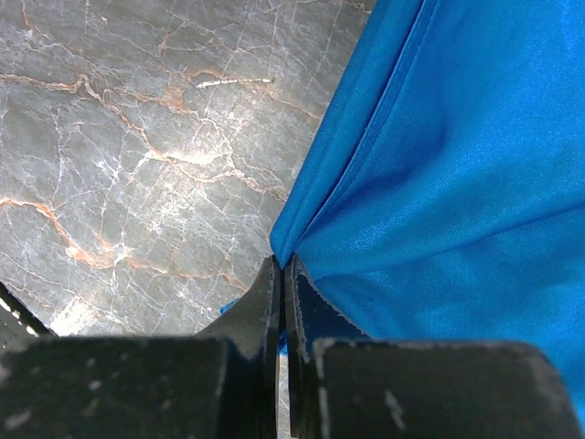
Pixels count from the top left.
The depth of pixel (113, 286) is 19.6 centimeters.
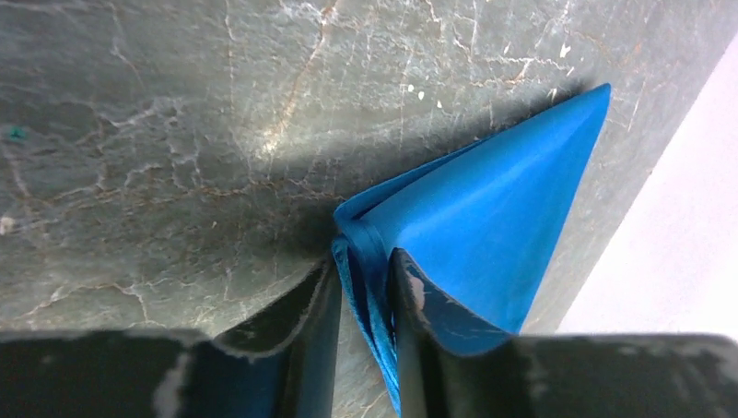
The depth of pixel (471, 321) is 8.2 centimeters.
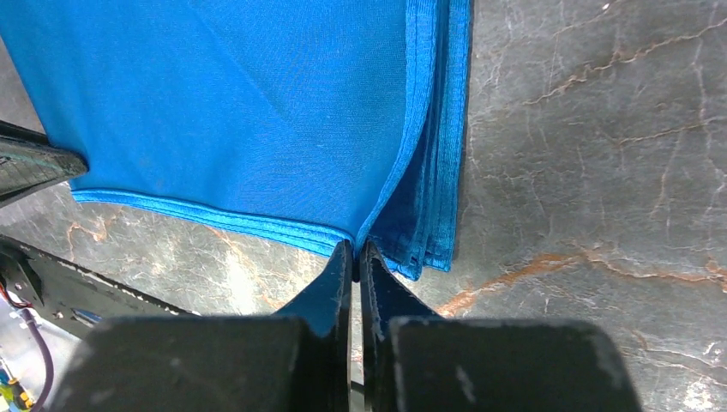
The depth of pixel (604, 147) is 10.8 centimeters.
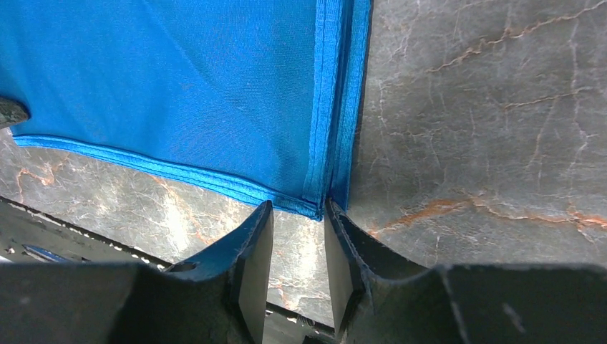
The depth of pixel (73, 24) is 16.7 centimeters.
